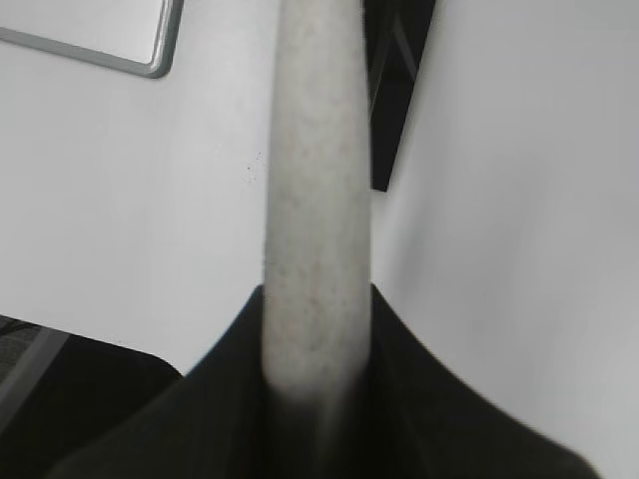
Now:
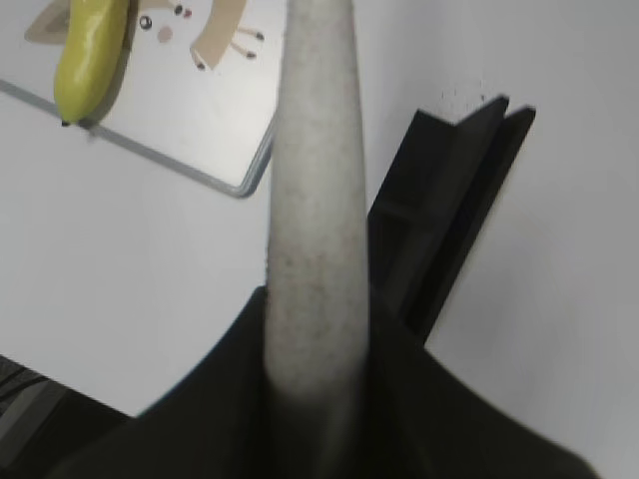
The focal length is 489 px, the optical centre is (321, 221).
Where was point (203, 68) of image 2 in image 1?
out of view
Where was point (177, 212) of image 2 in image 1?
[88, 106]
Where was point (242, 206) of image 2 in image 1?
[158, 87]
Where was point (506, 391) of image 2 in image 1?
[479, 237]
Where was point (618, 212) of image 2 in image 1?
[572, 15]
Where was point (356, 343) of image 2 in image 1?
on the gripper
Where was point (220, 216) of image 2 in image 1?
[136, 102]
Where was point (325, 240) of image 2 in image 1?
moved
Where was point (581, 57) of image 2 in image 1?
out of view
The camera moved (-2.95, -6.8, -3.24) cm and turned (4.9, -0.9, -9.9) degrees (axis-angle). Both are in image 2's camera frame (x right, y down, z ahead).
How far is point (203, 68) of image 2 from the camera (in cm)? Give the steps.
Same point in image 1: out of view, so can't triangulate
Estimated depth ≈ 36.7 cm
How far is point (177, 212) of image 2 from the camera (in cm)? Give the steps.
Same point in image 1: (88, 106)
Lens distortion: small
Corrected for the turn = (88, 106) rotated by (-4.9, 0.9, 9.9) degrees = (121, 113)
Disparity in y = 113 - 212 = -99 px
Pixels from centre = 113 - 221 = -108 px
Depth = (focal length × move down - pixels from centre × move ahead) / disparity = (489 × (-6.8) - (-108) × (-3.24)) / (-99) = (-3325.2 - 349.92) / (-99) = -3675.12 / (-99) = 37.1 cm
